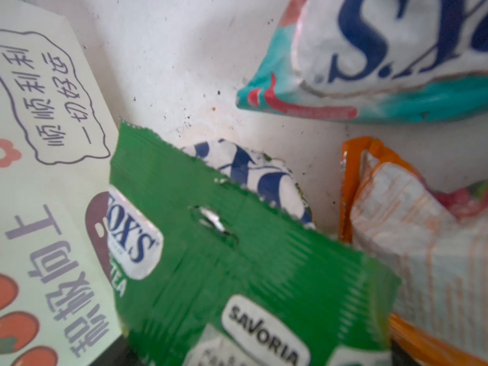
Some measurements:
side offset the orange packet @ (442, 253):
right 5.7 cm
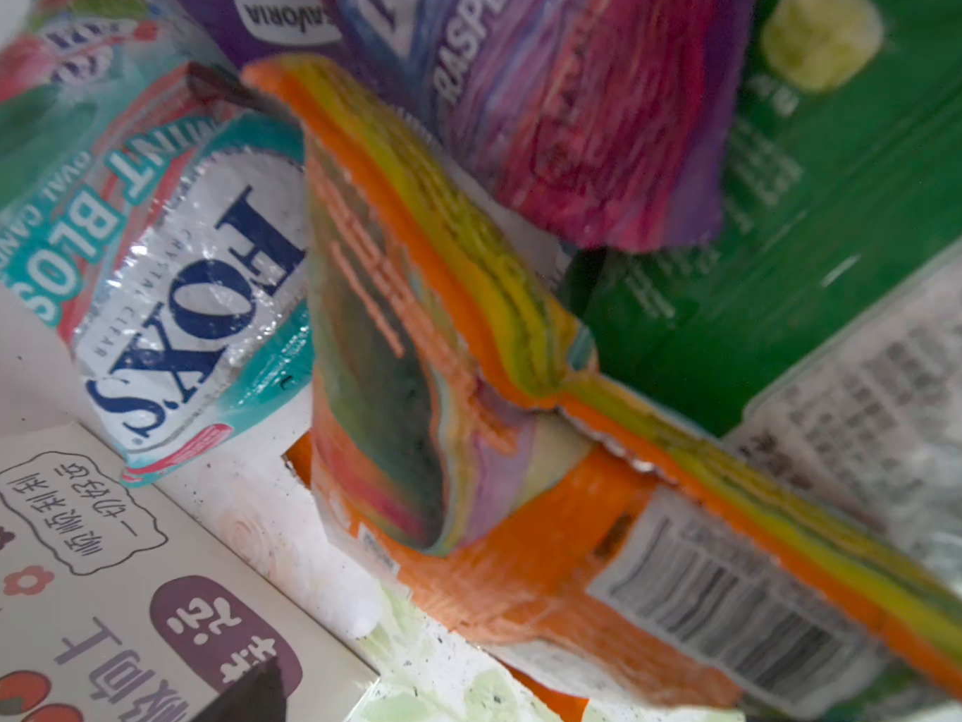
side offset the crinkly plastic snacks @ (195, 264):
left 8.0 cm
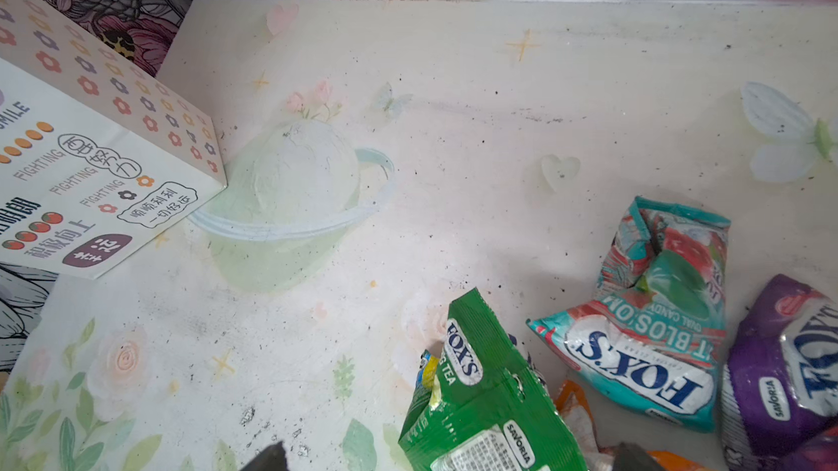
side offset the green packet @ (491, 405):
right 2.4 cm
